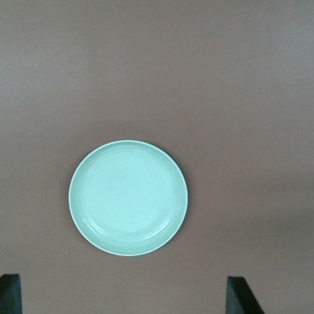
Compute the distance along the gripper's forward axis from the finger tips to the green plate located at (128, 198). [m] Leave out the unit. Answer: 0.433
